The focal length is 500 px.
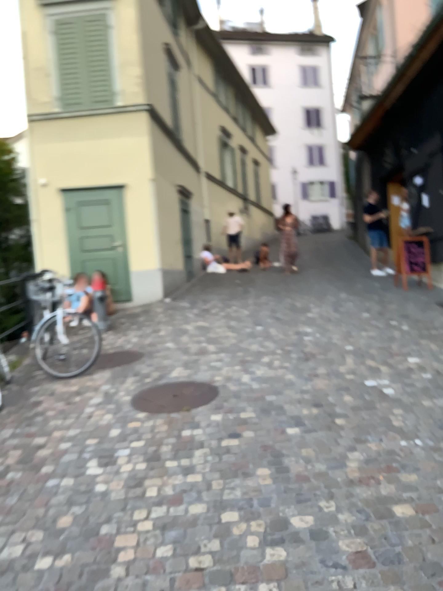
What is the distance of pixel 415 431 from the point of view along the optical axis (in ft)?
10.4

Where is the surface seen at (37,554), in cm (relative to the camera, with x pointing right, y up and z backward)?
(-83, -119, -225)

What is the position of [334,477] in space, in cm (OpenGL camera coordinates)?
(61, -102, -269)

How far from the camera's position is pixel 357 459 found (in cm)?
288

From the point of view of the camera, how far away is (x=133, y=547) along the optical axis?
7.39 ft

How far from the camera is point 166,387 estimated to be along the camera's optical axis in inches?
173

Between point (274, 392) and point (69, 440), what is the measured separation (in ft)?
5.33

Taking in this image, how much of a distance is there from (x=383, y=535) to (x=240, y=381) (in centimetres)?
234

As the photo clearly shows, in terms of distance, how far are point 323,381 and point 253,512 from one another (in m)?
1.99

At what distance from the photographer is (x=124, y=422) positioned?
3.71m

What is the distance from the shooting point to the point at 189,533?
7.62 ft

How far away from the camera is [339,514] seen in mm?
2355

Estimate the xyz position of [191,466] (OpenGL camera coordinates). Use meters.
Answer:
(-0.17, -1.05, -2.96)

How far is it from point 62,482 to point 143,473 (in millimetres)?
464

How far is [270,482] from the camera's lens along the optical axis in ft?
8.86

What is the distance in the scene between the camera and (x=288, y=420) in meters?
3.51
